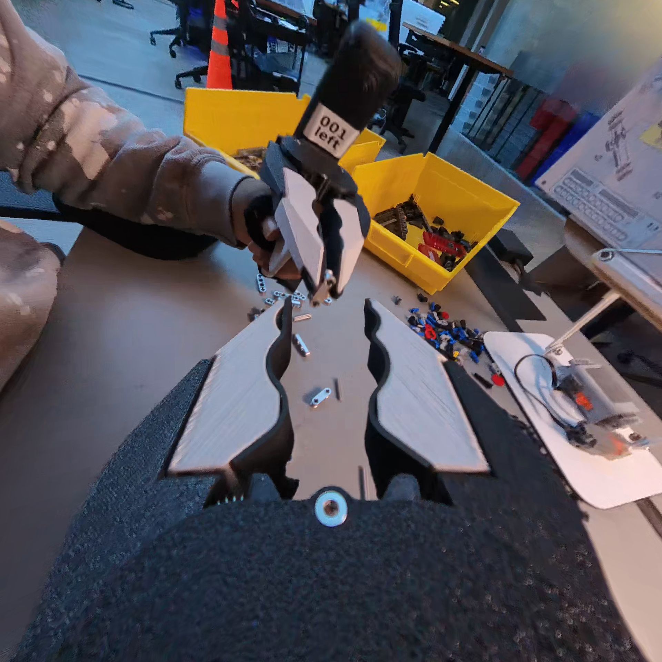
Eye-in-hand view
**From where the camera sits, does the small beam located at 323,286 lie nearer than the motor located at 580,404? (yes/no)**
yes

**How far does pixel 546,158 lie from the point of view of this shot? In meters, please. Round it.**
Close to 4.03 m.

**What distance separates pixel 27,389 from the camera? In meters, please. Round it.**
The depth is 0.21 m.

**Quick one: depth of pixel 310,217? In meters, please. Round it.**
0.18 m from the camera.

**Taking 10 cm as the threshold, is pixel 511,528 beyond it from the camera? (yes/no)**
no

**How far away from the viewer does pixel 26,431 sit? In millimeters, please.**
That's 192 mm.

